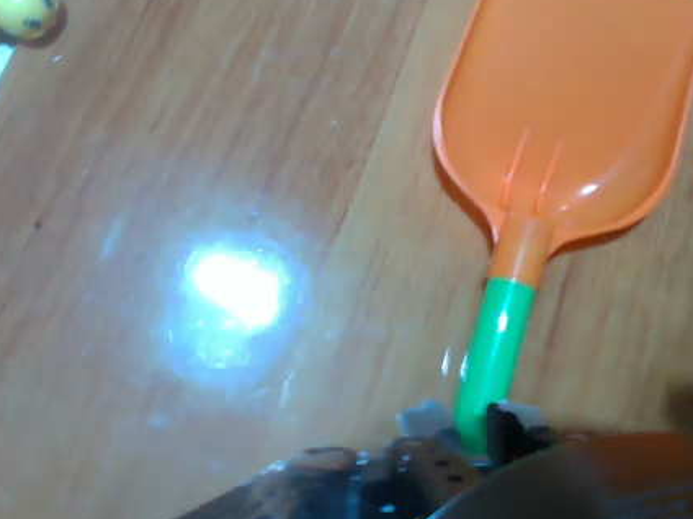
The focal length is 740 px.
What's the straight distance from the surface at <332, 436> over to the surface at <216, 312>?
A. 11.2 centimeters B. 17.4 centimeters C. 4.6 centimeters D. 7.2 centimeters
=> D
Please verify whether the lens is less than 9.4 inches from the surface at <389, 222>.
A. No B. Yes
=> A
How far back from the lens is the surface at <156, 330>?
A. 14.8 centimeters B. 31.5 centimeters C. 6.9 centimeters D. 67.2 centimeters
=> B
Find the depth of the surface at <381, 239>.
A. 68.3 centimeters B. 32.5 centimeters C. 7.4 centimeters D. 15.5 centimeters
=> B
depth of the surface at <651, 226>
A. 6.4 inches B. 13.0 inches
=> B
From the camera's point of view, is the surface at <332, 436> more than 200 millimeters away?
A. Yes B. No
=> A
